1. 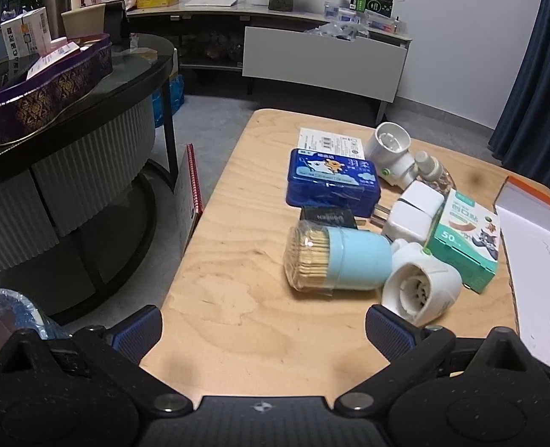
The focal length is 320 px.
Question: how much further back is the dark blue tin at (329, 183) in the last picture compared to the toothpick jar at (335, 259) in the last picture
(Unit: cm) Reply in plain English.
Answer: 7.5 cm.

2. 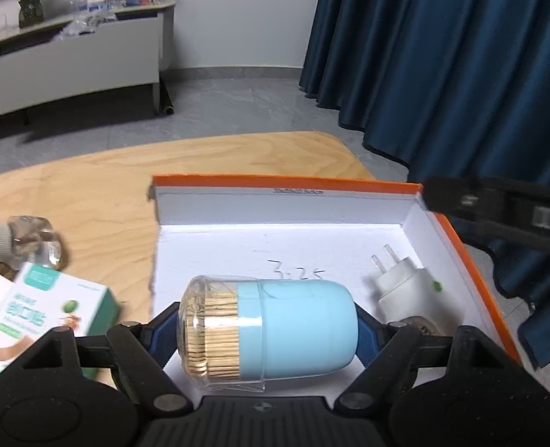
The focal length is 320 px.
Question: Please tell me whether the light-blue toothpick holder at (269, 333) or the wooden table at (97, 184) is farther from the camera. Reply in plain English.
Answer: The wooden table, by depth.

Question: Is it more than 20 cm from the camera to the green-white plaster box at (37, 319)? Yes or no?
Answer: no

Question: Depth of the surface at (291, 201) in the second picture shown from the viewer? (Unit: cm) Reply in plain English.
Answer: Roughly 23.8 cm from the viewpoint.

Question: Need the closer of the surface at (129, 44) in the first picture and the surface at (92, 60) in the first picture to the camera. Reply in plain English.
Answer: The surface at (92, 60) in the first picture is closer to the camera.

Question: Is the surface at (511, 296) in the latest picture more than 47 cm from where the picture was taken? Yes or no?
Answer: yes

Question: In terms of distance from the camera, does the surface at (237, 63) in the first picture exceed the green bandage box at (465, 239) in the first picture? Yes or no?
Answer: yes

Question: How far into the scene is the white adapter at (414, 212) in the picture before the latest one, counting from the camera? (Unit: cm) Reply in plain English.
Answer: I'd say 26.5 cm.

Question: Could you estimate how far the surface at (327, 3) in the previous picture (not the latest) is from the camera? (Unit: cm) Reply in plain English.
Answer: The depth is 112.9 cm.

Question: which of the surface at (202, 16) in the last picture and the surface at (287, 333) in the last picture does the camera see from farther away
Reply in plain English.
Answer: It would be the surface at (202, 16) in the last picture.

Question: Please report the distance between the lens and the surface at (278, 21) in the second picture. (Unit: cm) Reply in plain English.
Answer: It's 127.6 cm away.

